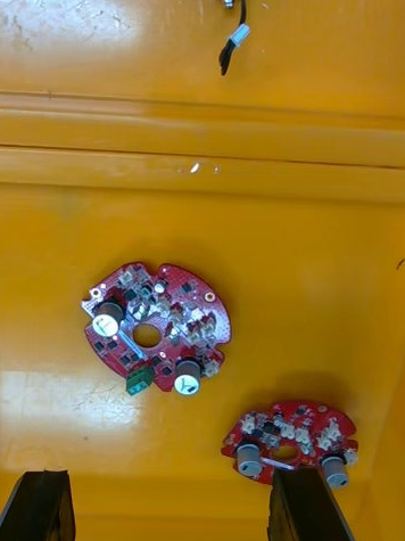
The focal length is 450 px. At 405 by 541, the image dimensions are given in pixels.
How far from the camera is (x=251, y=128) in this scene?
18.7 cm

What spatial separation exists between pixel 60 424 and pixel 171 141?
0.223m

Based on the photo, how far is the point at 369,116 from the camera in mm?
250

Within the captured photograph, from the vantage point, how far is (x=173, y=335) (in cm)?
27.8

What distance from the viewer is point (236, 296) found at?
28.3 centimetres

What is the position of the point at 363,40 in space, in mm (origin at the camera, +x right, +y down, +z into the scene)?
(84, -120, 237)

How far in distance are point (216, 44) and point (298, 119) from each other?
59mm

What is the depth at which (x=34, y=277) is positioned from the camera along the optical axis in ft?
0.885

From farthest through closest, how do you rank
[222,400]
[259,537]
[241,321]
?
1. [259,537]
2. [222,400]
3. [241,321]

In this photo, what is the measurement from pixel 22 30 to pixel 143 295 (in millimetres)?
156

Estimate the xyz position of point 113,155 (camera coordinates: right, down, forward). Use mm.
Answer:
(-38, -48, 186)

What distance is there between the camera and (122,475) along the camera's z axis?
332 mm

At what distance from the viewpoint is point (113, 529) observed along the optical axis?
338 mm

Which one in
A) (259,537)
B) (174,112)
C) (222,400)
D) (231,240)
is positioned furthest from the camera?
(259,537)

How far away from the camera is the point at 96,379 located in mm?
299

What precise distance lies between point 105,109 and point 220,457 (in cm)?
25.2

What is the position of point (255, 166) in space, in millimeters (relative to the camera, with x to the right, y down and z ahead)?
(22, -44, 192)

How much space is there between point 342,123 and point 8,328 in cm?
22.9

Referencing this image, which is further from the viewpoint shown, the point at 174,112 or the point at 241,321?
the point at 241,321

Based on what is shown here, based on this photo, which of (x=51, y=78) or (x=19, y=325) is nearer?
(x=51, y=78)

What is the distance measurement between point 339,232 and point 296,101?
8.0 cm

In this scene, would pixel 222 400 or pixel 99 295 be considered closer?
pixel 99 295

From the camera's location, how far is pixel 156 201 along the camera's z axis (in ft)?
0.845
